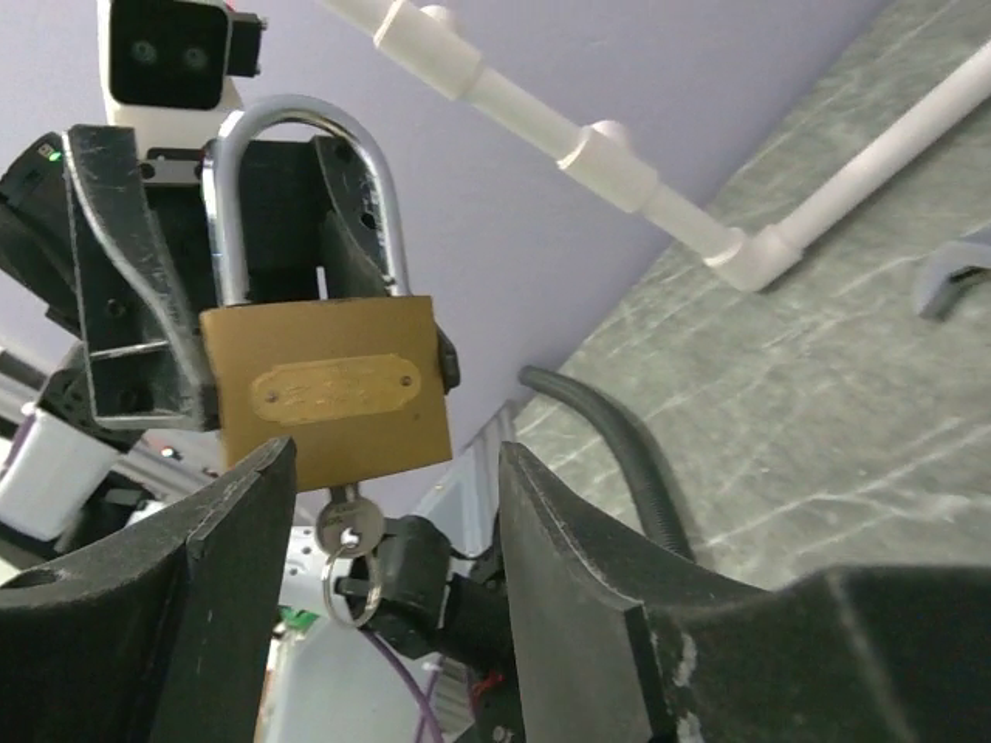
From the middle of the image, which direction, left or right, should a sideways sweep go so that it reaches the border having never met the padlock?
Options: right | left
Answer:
right
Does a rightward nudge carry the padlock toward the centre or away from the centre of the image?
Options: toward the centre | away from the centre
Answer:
toward the centre
